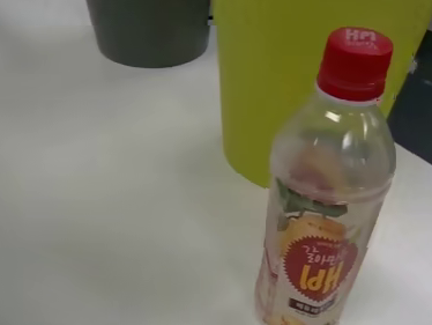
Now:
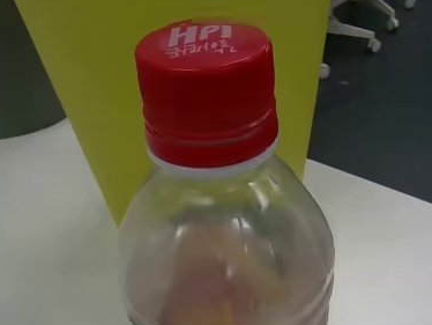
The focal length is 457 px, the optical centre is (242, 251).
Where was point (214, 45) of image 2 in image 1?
[367, 43]
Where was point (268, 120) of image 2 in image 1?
[380, 84]
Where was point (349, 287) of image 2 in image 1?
[391, 233]
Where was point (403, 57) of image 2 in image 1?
out of view
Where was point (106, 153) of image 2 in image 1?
[241, 93]
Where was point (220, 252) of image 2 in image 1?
[338, 146]
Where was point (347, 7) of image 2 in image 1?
out of view
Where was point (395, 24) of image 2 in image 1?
out of view
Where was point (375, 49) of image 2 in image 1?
out of view
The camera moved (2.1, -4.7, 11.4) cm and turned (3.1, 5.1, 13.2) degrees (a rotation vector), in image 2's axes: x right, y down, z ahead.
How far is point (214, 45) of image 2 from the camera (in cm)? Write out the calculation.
In image 1: (367, 43)
Lens distortion: small
Without the rotation = (367, 43) rotated by (-3.1, -5.1, -13.2) degrees = (277, 57)
Disparity in x = 277 − 214 = 63 px
Pixels from centre = 277 − 242 = 35 px
Depth = (focal length × move right − pixels from centre × move ahead) / disparity = (457 × 2.1 − 35 × 11.4) / 63 = (959.7 − 399) / 63 = 560.7 / 63 = 8.9 cm
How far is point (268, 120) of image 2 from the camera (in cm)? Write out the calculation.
In image 1: (380, 84)
Lens distortion: small
Without the rotation = (380, 84) rotated by (-3.1, -5.1, -13.2) degrees = (298, 93)
Disparity in x = 298 − 268 = 30 px
Pixels from centre = 298 − 242 = 56 px
Depth = (focal length × move right − pixels from centre × move ahead) / disparity = (457 × 2.1 − 56 × 11.4) / 30 = (959.7 − 638.4) / 30 = 321.3 / 30 = 10.7 cm
